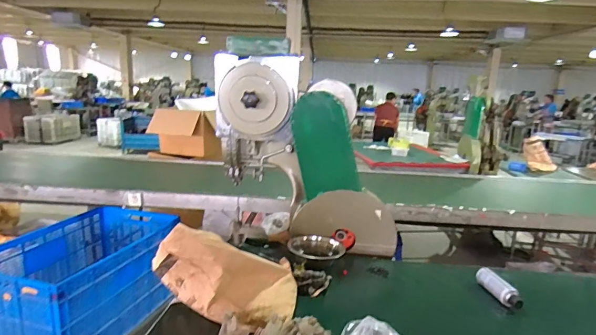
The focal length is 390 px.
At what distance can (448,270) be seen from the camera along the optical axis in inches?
56.73

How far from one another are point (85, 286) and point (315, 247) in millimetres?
1275

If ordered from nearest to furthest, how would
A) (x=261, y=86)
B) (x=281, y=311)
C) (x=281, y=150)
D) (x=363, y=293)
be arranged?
1. (x=281, y=311)
2. (x=363, y=293)
3. (x=261, y=86)
4. (x=281, y=150)

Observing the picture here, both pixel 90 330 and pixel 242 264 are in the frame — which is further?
pixel 90 330

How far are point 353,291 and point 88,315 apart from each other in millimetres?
1503

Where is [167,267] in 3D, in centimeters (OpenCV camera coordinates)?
(-37.6, 28.7, 111.1)

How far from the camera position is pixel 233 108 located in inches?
60.77

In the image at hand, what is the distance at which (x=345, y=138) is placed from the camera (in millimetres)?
1489

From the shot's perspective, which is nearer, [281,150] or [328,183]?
[328,183]

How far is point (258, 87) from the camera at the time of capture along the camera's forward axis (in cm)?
152.6

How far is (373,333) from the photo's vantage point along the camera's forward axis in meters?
0.71

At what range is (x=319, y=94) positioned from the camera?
1.45 m

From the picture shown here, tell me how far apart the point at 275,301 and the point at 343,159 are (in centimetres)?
64.2

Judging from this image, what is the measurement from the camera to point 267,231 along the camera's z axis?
1.77 metres

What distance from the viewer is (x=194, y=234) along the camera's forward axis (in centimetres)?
102.2

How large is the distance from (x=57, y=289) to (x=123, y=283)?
0.47 metres

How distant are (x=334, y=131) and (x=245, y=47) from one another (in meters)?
0.50

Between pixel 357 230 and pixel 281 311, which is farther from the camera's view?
pixel 357 230

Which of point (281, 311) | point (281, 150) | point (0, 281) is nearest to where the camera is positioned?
point (281, 311)

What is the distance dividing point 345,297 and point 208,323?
432mm

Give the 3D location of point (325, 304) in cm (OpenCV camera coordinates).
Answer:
(8.4, 42.5, 119.2)

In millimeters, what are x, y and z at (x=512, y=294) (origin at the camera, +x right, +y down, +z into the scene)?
(663, 392, 1190)

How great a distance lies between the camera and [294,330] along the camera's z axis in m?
0.89
